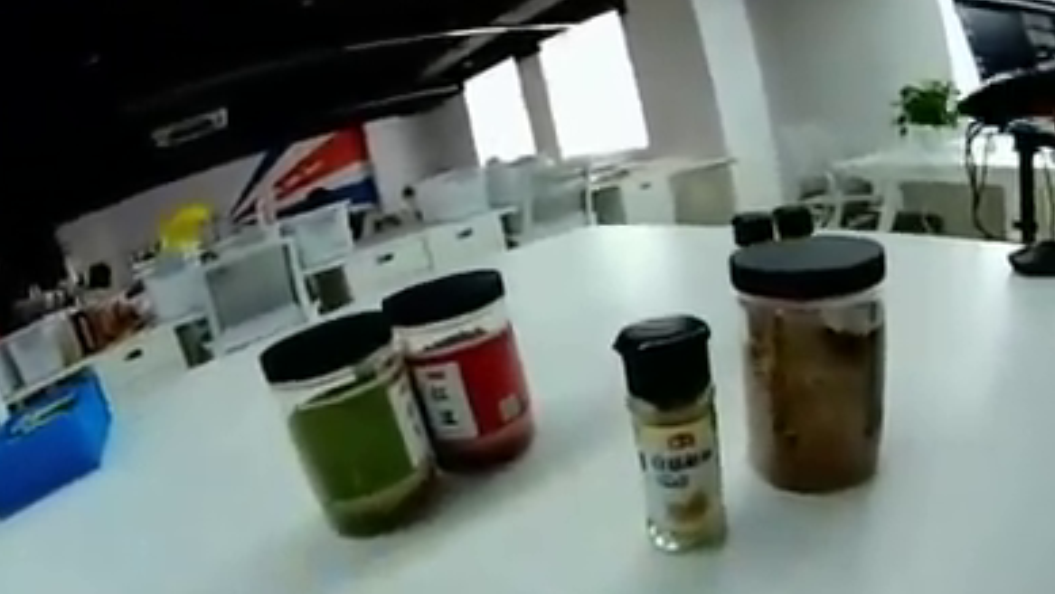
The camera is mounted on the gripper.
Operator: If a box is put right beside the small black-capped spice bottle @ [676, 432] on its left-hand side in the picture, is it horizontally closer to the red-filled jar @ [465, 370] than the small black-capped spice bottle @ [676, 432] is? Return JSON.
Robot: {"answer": "yes"}
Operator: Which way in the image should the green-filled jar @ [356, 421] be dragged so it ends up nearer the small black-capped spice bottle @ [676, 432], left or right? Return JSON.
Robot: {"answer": "right"}
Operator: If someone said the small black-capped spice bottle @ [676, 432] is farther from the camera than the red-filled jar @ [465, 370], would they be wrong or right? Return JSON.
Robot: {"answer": "wrong"}
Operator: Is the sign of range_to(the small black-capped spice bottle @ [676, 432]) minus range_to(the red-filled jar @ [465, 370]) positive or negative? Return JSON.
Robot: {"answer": "negative"}
